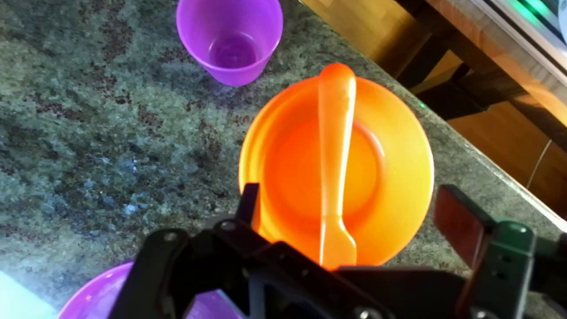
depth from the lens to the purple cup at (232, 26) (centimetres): 30.7
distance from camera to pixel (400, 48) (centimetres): 128.9
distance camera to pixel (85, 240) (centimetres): 30.0
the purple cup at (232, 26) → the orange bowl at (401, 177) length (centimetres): 20.8
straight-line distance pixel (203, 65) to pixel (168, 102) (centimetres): 9.3
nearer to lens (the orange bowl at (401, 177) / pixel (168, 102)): orange bowl at (401, 177)
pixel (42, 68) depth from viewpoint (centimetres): 30.0
